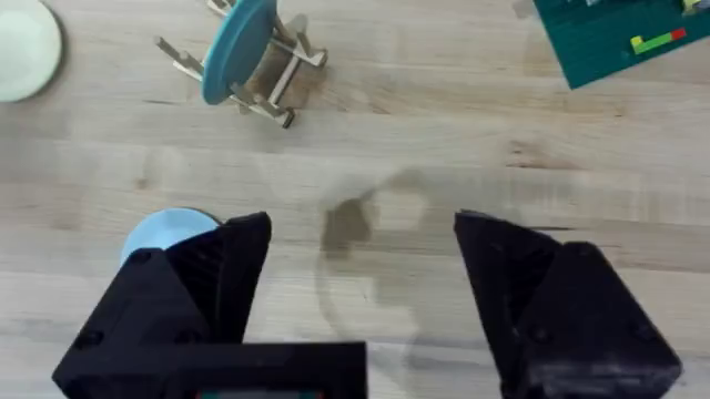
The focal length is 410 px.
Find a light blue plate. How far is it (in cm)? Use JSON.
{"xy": [173, 225], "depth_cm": 40.2}
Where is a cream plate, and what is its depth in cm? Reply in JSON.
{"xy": [30, 37], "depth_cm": 41.8}
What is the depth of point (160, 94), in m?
0.413
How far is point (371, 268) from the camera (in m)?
0.398
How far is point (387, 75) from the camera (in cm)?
40.4
